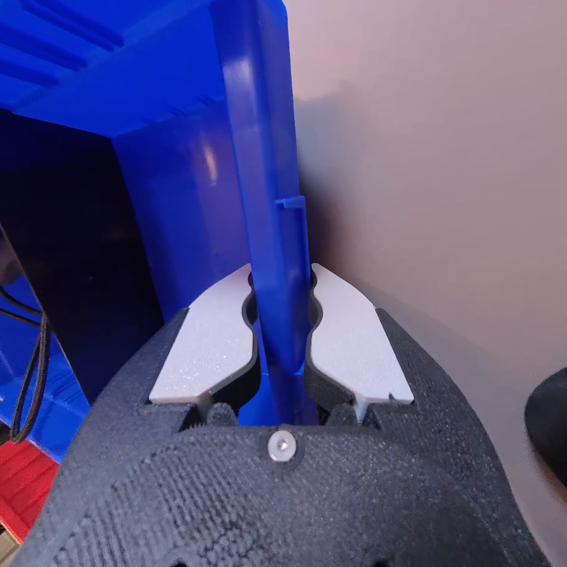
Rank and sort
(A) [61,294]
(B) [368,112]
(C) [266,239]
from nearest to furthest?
(C) [266,239] → (B) [368,112] → (A) [61,294]

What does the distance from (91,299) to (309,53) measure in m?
0.184

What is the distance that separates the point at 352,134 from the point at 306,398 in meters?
0.131

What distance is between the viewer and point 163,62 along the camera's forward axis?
0.315 feet

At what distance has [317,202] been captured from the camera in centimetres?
13.1

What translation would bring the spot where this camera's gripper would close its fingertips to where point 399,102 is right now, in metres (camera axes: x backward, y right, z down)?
(0.042, 0.050, -0.069)

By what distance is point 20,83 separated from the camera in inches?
4.00

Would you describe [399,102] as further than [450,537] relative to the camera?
Yes

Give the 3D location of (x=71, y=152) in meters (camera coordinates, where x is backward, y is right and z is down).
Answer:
(-0.140, -0.125, -0.077)

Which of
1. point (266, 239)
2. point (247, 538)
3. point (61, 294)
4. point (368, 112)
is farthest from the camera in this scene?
point (61, 294)

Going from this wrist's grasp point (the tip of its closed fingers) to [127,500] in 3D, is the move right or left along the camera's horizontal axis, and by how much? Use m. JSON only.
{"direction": "left", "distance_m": 0.027}

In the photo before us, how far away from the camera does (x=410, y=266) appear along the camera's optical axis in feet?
0.405

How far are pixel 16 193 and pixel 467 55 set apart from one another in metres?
0.209

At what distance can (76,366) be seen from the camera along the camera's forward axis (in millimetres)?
148

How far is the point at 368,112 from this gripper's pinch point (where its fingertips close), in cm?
8.7

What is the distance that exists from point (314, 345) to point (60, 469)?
0.066 metres

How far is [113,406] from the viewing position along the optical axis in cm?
6.0

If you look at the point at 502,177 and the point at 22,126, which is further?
the point at 22,126

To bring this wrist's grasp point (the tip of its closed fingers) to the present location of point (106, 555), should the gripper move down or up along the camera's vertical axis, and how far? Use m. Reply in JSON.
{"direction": "down", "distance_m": 0.051}

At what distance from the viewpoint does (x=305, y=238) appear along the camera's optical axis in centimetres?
10.2

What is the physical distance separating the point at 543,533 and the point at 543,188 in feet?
0.667

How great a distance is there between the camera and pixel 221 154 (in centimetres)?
13.3

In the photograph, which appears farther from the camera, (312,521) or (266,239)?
(266,239)

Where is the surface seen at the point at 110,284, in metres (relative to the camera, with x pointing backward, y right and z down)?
(-0.164, -0.119, 0.001)

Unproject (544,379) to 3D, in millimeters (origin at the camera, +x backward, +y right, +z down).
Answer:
(-116, 127, 47)

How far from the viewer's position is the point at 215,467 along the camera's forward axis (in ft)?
0.153

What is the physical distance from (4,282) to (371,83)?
24.4 centimetres
